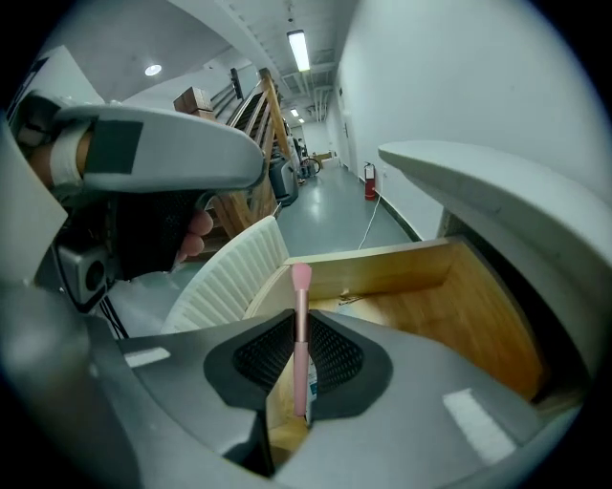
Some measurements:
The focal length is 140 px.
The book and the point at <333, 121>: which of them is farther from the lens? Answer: I can't tell, because I don't see any book.
